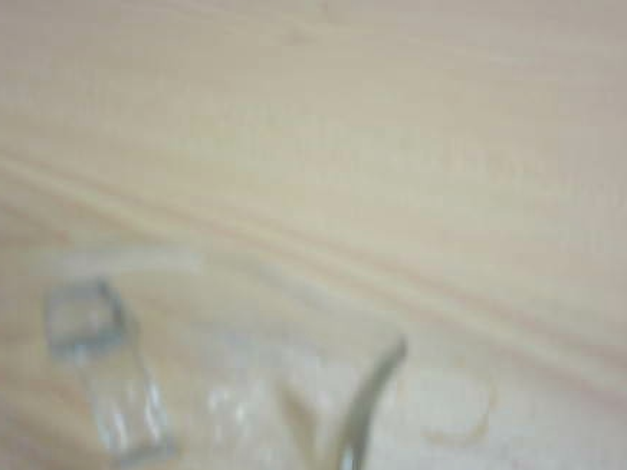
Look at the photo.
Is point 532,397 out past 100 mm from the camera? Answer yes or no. yes
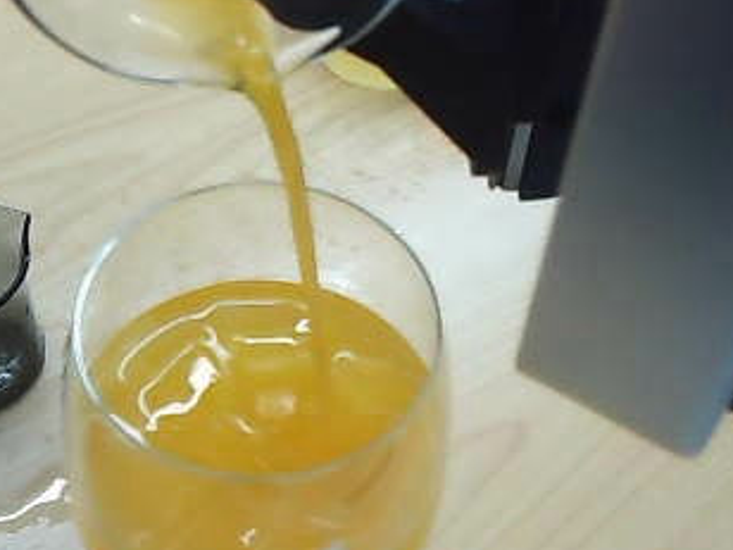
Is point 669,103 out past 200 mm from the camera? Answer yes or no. no
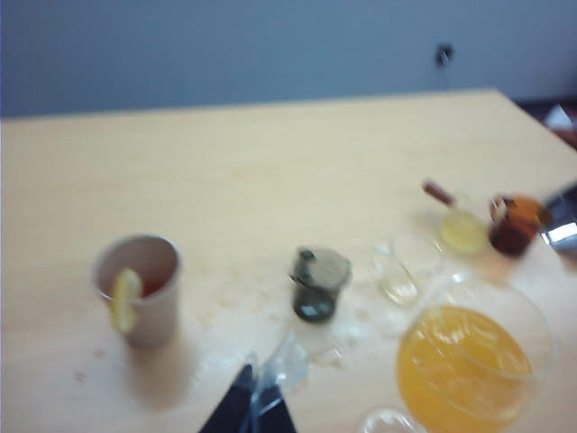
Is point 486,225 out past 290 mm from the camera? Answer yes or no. yes
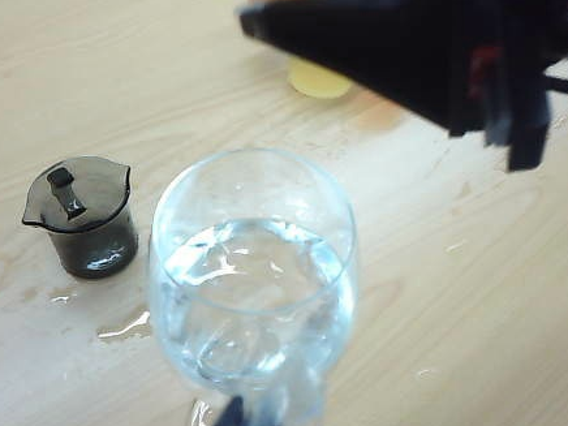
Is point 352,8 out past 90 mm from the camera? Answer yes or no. yes
